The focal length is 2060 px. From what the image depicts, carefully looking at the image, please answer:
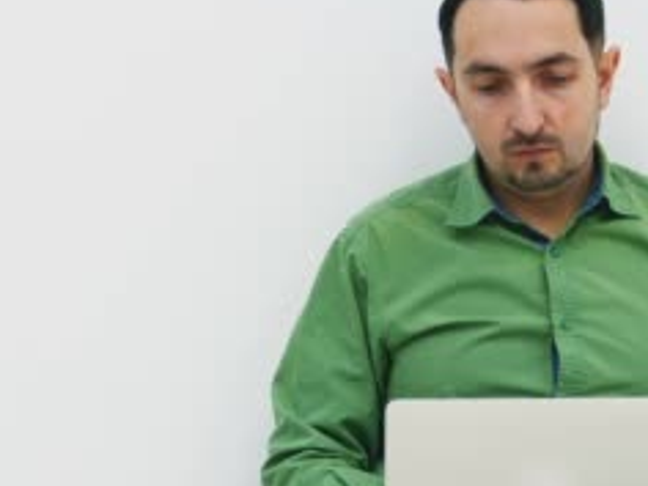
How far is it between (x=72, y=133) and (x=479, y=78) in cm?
70

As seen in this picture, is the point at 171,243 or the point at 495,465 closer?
the point at 495,465

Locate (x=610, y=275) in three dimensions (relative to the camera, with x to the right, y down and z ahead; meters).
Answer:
(0.39, 0.05, 2.82)

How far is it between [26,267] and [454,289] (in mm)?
704

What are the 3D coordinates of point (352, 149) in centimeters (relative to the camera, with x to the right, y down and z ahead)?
(4, -14, 317)

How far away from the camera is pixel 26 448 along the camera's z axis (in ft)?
10.2

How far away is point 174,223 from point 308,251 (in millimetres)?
211

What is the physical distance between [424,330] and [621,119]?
605 millimetres

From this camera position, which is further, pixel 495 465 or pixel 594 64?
pixel 594 64

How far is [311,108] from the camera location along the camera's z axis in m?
3.17

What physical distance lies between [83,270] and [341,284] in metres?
0.48

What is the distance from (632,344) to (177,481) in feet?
2.48

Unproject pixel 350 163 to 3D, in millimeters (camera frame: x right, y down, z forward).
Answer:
(40, -122, 3168)

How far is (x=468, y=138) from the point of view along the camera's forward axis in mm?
3186

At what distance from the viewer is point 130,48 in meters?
3.16

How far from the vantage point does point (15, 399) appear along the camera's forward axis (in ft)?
10.2

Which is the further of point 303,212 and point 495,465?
point 303,212

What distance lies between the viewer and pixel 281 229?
10.4 ft

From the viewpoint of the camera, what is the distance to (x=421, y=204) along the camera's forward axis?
9.50ft

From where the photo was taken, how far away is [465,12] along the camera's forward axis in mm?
2807

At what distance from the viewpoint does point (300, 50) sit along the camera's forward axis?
3171 mm
